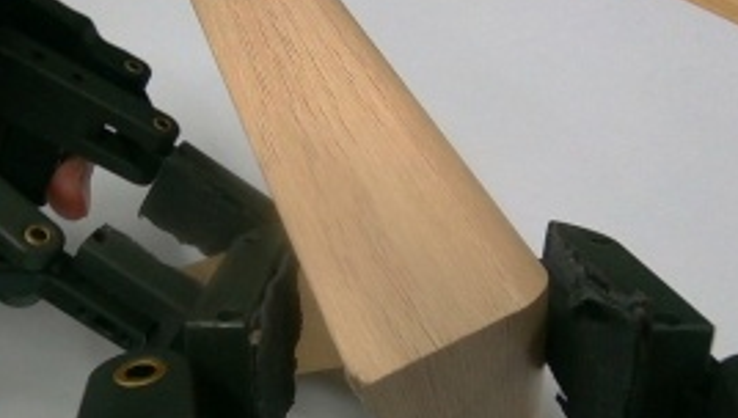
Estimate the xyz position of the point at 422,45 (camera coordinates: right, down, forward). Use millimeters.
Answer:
(30, -91, 342)

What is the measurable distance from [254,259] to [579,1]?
35.0 centimetres

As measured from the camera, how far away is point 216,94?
12.19 inches

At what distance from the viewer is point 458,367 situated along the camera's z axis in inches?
3.04

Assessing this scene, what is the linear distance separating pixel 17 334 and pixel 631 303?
21.1 cm

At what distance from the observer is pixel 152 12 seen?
1.213 ft

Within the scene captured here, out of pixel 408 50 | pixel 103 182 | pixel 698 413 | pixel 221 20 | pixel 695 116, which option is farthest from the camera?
pixel 408 50

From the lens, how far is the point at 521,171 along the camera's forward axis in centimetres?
26.8

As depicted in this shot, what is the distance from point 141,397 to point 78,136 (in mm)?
119

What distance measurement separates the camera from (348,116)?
0.097 meters

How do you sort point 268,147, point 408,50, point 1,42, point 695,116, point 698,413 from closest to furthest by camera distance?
1. point 698,413
2. point 268,147
3. point 1,42
4. point 695,116
5. point 408,50

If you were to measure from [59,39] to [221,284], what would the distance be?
123 mm

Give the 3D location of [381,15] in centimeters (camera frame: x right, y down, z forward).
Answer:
(0.7, -11.5, 36.5)

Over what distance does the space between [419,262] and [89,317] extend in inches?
3.42

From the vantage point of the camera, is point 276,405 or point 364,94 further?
point 364,94

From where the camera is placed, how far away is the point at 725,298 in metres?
0.219

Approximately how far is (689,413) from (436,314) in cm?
3.2

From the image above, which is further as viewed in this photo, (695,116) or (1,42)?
(695,116)

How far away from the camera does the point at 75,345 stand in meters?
0.206

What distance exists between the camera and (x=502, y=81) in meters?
0.316

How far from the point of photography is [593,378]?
3.05 inches

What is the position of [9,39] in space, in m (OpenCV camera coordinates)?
(-0.090, -0.042, 0.150)

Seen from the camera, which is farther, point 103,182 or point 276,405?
point 103,182
